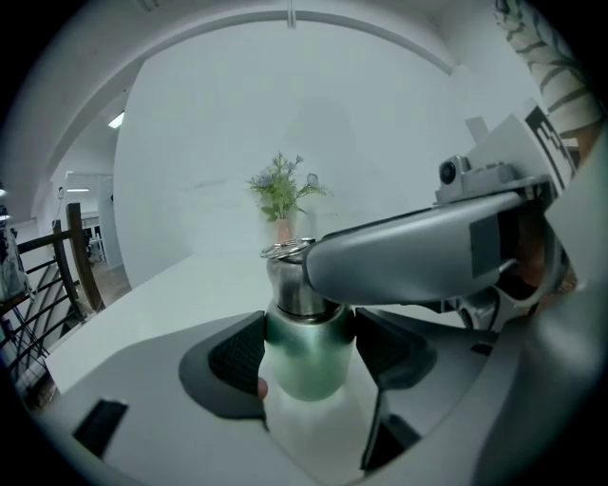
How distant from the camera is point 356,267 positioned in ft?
0.15

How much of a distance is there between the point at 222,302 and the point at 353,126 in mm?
733

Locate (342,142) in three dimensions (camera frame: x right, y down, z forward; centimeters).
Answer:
(14.3, -39.1, 48.7)

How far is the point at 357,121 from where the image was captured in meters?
0.47

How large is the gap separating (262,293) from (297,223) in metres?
0.31

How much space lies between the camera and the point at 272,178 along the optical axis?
1.174 ft

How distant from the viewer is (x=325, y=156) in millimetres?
494

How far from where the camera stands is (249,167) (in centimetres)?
47.5

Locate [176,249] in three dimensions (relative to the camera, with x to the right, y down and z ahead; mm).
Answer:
(-575, 30, 510)

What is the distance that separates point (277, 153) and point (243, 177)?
0.16 meters

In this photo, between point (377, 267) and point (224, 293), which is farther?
point (224, 293)

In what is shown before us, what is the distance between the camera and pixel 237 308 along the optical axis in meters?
0.24

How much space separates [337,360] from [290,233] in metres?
0.45

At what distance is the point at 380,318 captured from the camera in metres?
0.08

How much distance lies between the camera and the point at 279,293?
0.304 ft

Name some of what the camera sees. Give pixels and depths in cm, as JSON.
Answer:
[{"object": "green bottle", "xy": [307, 365], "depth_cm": 9.0}]

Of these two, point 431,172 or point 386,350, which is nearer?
point 386,350

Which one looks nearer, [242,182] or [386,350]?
[386,350]
